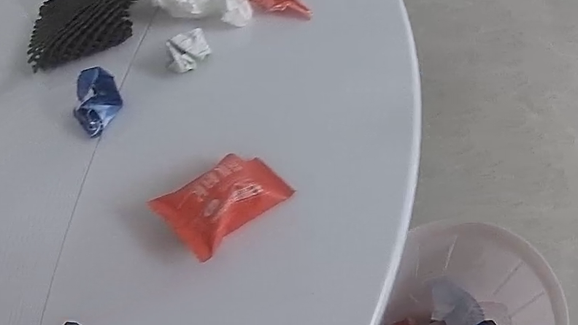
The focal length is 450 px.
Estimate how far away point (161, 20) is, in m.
0.403
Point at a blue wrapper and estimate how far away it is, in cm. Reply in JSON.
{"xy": [98, 101], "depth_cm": 33.7}
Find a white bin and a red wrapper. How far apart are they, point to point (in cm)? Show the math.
White bin: pixel (533, 280), depth ~ 46.8 cm
Red wrapper: pixel (222, 202), depth ~ 26.6 cm
Offset in the image plane ~ 35.0 cm
Depth offset = 46.8 - 26.6 = 20.2 cm
Distance = sqrt(offset in the image plane**2 + depth offset**2) = sqrt(35.0**2 + 20.2**2) = 40.4 cm
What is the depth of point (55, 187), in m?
0.328
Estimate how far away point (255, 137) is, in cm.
31.6
